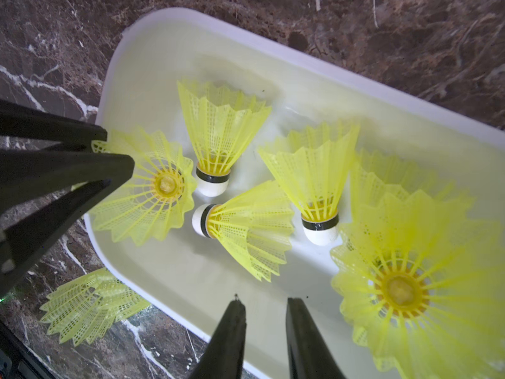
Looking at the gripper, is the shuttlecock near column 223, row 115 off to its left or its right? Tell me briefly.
My answer: left.
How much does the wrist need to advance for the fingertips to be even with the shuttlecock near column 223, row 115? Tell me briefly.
8.0 cm ahead.
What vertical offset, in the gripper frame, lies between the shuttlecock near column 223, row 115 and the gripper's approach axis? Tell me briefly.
Nudge it 6.6 cm up.
